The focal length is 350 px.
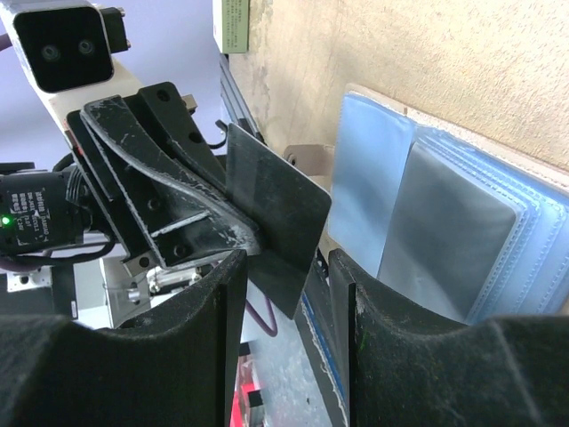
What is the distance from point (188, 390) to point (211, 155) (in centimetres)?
13.9

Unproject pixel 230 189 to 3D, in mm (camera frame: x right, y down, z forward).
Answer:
(-27, -13, 157)

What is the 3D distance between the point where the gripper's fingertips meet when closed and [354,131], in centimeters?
8.0

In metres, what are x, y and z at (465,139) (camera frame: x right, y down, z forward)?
(0.065, -0.029, 0.129)

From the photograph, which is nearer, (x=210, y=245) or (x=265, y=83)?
(x=210, y=245)

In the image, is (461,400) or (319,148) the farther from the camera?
(319,148)

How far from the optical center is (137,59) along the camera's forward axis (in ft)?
1.88

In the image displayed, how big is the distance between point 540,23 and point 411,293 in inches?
4.24

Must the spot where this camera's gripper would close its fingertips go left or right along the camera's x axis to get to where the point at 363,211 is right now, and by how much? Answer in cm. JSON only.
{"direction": "right", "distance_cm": 4.1}

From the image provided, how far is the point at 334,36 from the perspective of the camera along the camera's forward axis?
0.22 meters

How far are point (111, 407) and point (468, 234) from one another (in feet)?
0.38

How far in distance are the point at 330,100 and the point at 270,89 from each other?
0.500 ft

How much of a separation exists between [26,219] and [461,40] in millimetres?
264

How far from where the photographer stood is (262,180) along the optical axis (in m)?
0.14

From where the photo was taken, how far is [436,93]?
14.1 centimetres

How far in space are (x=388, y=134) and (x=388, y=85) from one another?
2.8 centimetres

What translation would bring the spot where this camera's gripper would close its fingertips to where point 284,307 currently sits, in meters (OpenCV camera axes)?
(-0.002, 0.027, 0.019)

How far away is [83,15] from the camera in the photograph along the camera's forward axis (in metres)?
0.18

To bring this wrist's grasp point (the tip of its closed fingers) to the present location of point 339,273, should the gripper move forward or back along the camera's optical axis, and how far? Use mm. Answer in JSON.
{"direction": "back", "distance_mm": 35}

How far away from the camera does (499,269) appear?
11.2 cm

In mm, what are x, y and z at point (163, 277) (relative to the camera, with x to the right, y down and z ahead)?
(-582, 273, 1592)

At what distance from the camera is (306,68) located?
26.8 centimetres

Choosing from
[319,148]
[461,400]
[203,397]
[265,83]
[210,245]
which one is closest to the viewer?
[461,400]

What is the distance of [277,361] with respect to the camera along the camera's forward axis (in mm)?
492

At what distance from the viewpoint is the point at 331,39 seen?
0.727ft

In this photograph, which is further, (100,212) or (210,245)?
(100,212)

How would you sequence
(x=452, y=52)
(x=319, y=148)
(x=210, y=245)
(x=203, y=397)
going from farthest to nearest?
1. (x=319, y=148)
2. (x=210, y=245)
3. (x=452, y=52)
4. (x=203, y=397)
